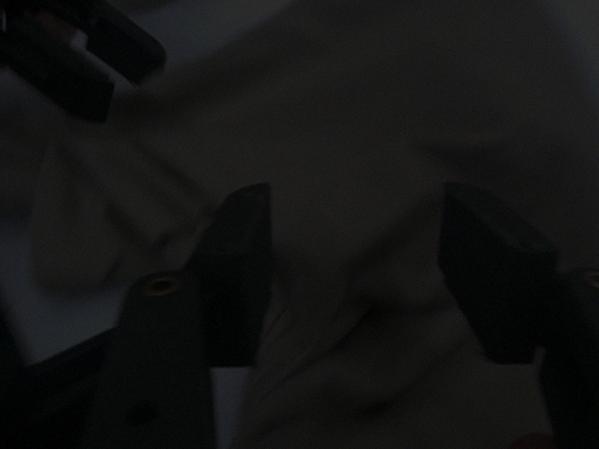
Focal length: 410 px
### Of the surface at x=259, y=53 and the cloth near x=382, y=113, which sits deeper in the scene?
The surface at x=259, y=53.

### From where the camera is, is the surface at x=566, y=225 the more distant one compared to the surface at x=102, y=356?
Yes.

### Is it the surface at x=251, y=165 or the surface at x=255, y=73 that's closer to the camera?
The surface at x=251, y=165.

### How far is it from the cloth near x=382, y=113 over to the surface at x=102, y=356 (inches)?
About 8.1 inches.

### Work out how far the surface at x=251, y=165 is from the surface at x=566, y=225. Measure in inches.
About 6.3 inches.

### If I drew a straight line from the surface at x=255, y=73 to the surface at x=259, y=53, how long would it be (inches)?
About 0.7 inches.

